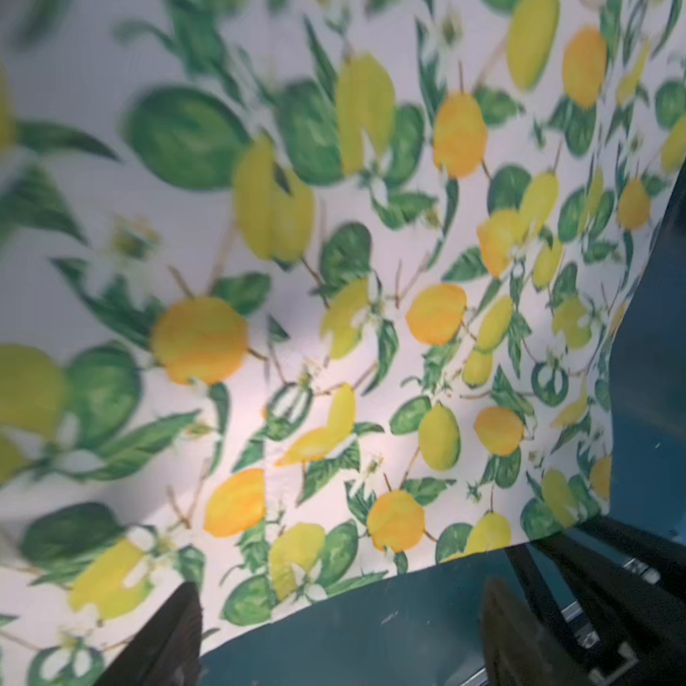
Laterally, the lemon cloth seen at (208,237) lies away from the gripper tips by 32 mm to the left.
In the pointing direction, the distance still to close between the jaws and the lemon cloth seen at (208,237) is 34 mm.
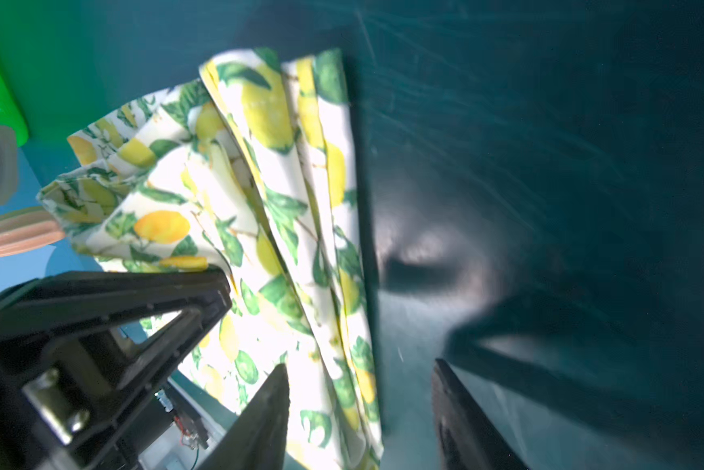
Laterally, the cloth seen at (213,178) lies away from the gripper tips by 54 mm to the left.
In the pointing direction, the distance still to close between the jaws and the cloth is 32 mm.
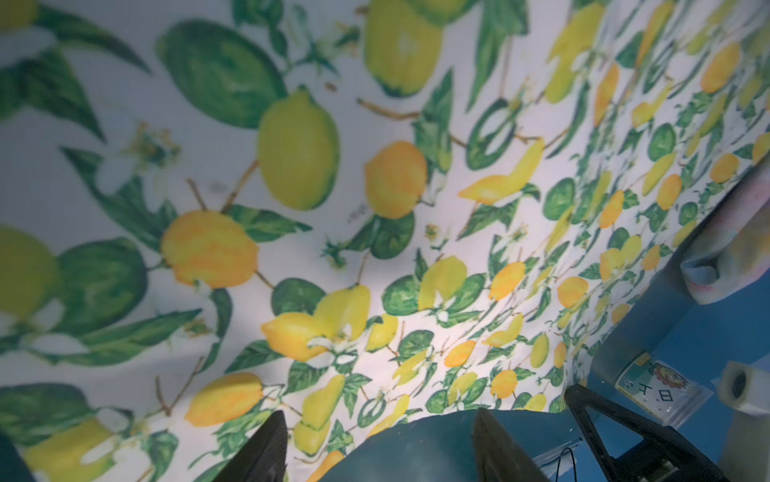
Laterally, the cloth seen at (346,213) lies away from the gripper tips by 12 mm to the left.
In the pointing direction, the distance still to close between the jaws and the cloth seen at (346,213) is 21 mm.
